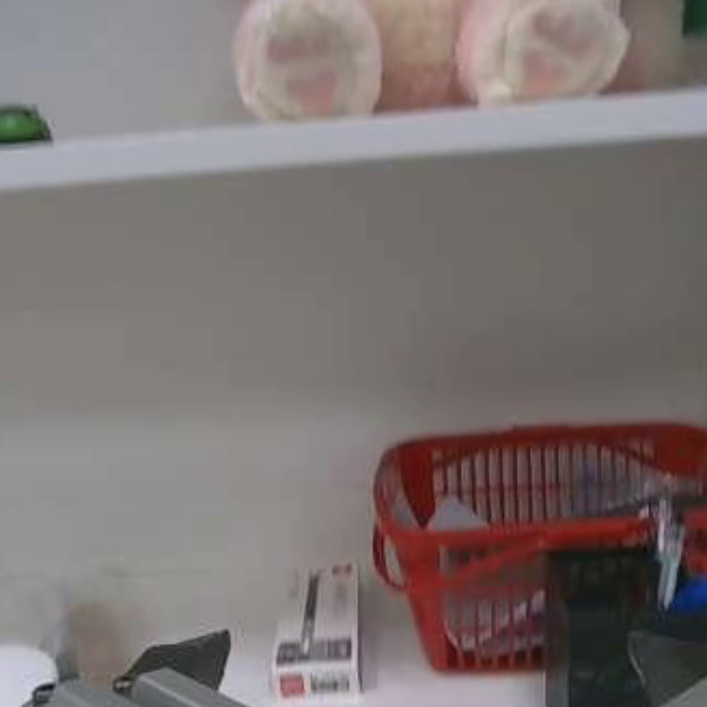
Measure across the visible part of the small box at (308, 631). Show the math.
Real span ≈ 5.7 cm
Edges: (275, 632), (357, 630)
Apparent span = √((357 − 275)² + (632 − 630)²) = 82 px
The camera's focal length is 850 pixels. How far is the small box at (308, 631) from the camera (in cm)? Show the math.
Depth = focal length × real span ÷ apparent span = 850 × 5.7 ÷ 82 = 59.1 cm
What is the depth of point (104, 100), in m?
0.599
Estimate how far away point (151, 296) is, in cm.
64.8
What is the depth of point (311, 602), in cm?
61.8
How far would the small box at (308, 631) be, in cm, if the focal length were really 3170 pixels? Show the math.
Depth = focal length × real span ÷ apparent span = 3170 × 5.7 ÷ 82 = 220.4 cm
